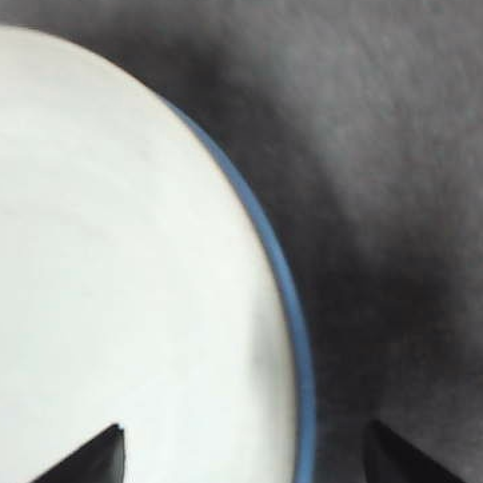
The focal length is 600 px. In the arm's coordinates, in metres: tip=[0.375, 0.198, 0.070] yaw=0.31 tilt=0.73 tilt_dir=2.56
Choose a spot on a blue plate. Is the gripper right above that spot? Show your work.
Blue plate: pixel (300, 382)
Where the gripper would land: (281, 439)
Gap right in the image ≈ 0.007 m
Gap up in the image ≈ 0.012 m
Image right, in the arm's axes = (cos(yaw), sin(yaw)) = (cos(0.31), sin(0.31)) = (0.952, 0.305)
Image up, in the arm's axes = (-sin(yaw), cos(yaw)) = (-0.305, 0.952)
Move = gap right · image right + gap up · image up = 0.007 · (0.952, 0.305) + 0.012 · (-0.305, 0.952) = (0.003, 0.014) m
Goal = tip + move = (0.375, 0.198) + (0.003, 0.014) = (0.378, 0.212) m
Distance to move = √(0.003² + 0.014²) = 0.014 m
Lined up (within 0.02 m)? 0.014 < 0.02, so yes
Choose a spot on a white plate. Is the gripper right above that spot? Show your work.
White plate: pixel (32, 302)
Where the gripper would land: (281, 439)
Gap right in the image ≈ -0.087 m
Gap up in the image ≈ 0.039 m
Image right, in the arm's axes = (cos(yaw), sin(yaw)) = (cos(0.31), sin(0.31)) = (0.952, 0.305)
Image up, in the arm's axes = (-sin(yaw), cos(yaw)) = (-0.305, 0.952)
Move = gap right · image right + gap up · image up = -0.087 · (0.952, 0.305) + 0.039 · (-0.305, 0.952) = (-0.095, 0.011) m
Goal = tip + move = (0.375, 0.198) + (-0.095, 0.011) = (0.280, 0.209) m
Distance to move = √((-0.095)² + 0.011²) = 0.096 m
Lined up (within 0.02 m)? 0.096 ≥ 0.02, so no
